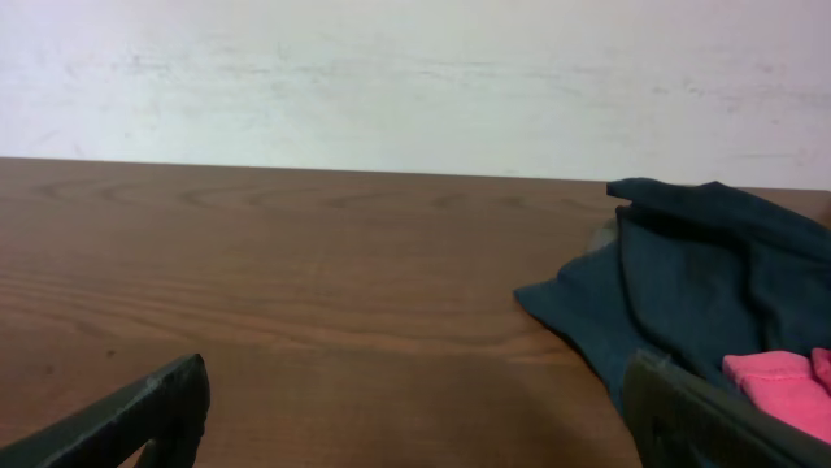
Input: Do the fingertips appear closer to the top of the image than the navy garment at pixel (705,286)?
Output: no
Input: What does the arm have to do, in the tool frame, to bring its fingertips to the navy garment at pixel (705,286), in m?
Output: right 0.230 metres, down 0.105 metres, forward 0.211 metres
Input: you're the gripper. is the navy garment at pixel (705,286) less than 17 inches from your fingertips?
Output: yes
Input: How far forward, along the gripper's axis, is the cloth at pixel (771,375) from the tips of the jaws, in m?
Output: 0.132 metres
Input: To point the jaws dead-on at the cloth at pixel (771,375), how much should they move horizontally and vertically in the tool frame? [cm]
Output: right 22.6 centimetres, down 12.0 centimetres
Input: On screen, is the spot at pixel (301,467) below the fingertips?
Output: yes
